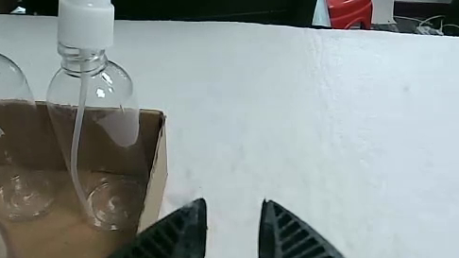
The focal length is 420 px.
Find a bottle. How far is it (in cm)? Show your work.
Location: (91, 82)
Endpoints: (49, 89), (129, 76)
Size in pixels = sqrt((129 - 49)^2 + (89 - 76)^2) = 81 px
Physical size ≈ 4.3 cm
Distance from the camera = focal length * physical size / size in pixels = 420 * 4.3 / 81 = 22.3 cm
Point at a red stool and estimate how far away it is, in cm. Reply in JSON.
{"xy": [350, 10], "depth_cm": 159.5}
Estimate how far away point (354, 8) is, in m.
1.593
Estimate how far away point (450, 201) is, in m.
0.340
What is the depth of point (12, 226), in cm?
29.8
